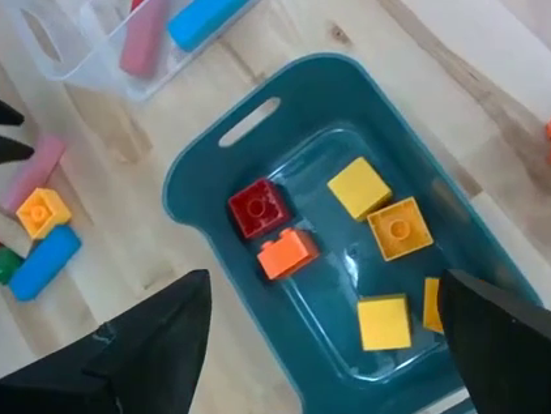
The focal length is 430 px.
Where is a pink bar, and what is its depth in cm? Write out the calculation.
Location: (33, 174)
Edges: (9, 212), (56, 138)
Span in pixels = sqrt((56 - 9)**2 + (212 - 138)**2) = 88 px
True span ~ 7.9 cm
Depth = focal length * true span / span in pixels = 430 * 7.9 / 88 = 38.6 cm
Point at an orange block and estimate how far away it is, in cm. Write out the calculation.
Location: (291, 252)
Edges: (263, 267), (309, 238)
Span in pixels = sqrt((309 - 263)**2 + (267 - 238)**2) = 54 px
True span ~ 3.7 cm
Depth = focal length * true span / span in pixels = 430 * 3.7 / 54 = 29.5 cm
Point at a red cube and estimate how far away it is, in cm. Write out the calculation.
Location: (257, 203)
Edges: (237, 219), (281, 196)
Span in pixels = sqrt((281 - 237)**2 + (219 - 196)**2) = 50 px
True span ~ 3.6 cm
Depth = focal length * true span / span in pixels = 430 * 3.6 / 50 = 31.0 cm
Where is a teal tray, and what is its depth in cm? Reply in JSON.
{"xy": [336, 123], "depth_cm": 30.5}
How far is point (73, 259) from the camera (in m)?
0.379
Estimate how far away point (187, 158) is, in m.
0.261
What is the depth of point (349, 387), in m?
0.288
